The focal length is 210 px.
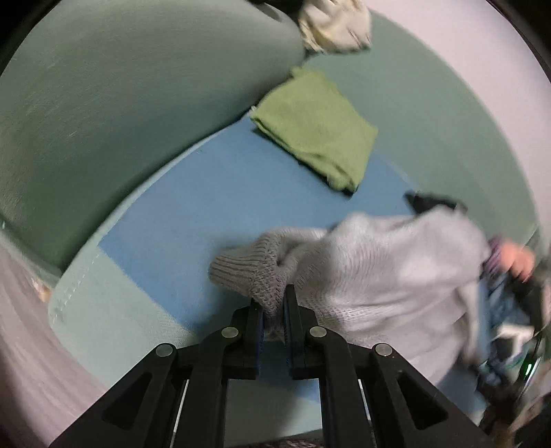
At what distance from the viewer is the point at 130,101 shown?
0.145 m

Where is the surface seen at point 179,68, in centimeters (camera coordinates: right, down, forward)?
(-10.8, -19.4, 17.0)

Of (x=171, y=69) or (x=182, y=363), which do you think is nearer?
(x=182, y=363)

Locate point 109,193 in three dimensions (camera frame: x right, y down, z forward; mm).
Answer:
(-192, -51, 191)

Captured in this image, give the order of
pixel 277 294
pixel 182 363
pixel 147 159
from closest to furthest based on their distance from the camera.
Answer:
1. pixel 182 363
2. pixel 277 294
3. pixel 147 159

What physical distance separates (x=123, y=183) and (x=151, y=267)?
0.372 feet

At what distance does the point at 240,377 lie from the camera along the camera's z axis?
2.48 inches

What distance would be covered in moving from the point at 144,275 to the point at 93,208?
0.343 feet

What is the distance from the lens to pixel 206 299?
0.195 m

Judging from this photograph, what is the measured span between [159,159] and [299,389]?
1.065 ft

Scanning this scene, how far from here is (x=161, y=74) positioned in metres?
0.155

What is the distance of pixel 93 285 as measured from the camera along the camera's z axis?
152mm

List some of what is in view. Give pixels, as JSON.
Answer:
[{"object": "grey knit sweater", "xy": [362, 272]}, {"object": "blue mat", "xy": [193, 221]}]

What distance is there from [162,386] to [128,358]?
0.481ft

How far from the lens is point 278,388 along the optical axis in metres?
0.166

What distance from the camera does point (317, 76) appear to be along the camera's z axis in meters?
0.351

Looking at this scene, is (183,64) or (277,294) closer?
(277,294)

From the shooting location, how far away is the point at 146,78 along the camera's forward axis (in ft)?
0.466
